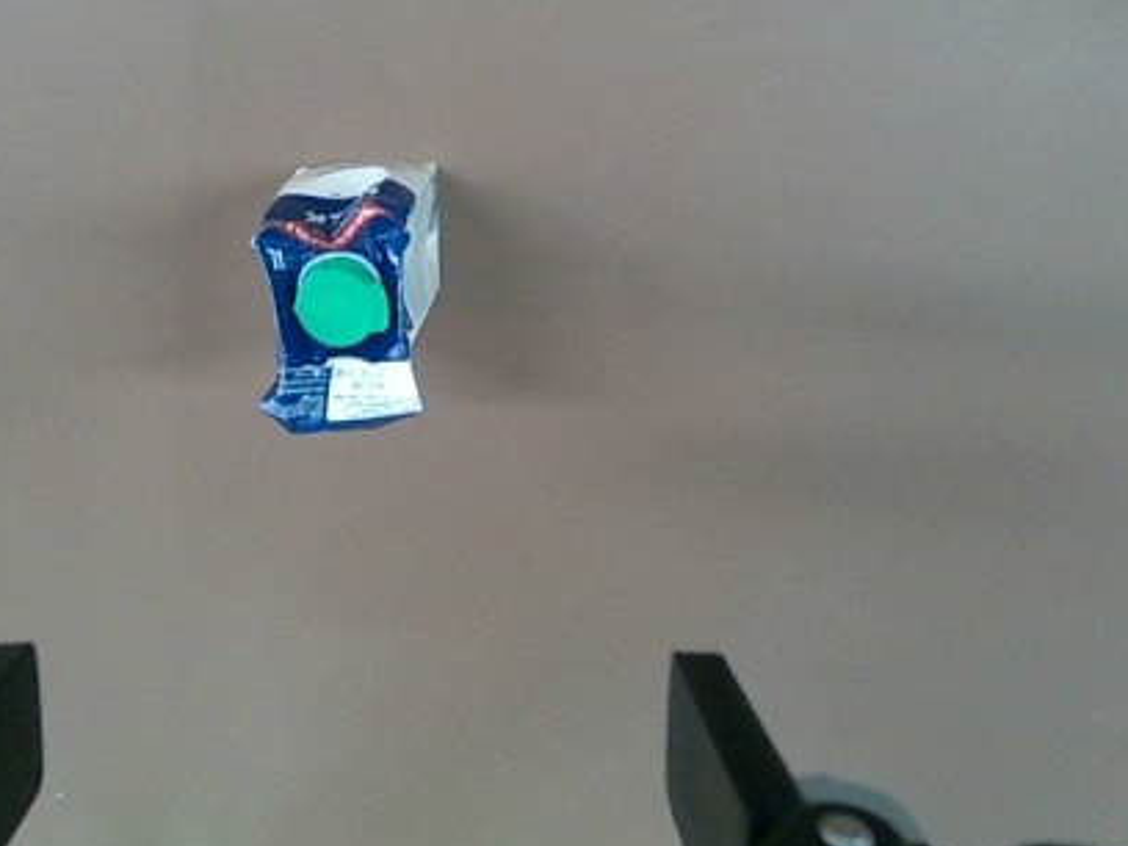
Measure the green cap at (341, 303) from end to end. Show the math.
Physical size ≈ 3.4 cm
Opposite edges: (318, 257), (360, 341)
Size in pixels = √((360 − 318)² + (341 − 257)²) = 94 px
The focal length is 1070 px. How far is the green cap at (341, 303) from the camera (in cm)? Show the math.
Distance = focal length × physical size ÷ size in pixels = 1070 × 3.4 ÷ 94 = 38.7 cm
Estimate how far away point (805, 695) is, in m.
0.642
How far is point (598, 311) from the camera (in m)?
0.584
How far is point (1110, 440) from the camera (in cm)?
59.7
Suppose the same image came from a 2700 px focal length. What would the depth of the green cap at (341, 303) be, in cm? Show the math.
Distance = focal length × physical size ÷ size in pixels = 2700 × 3.4 ÷ 94 = 97.7 cm
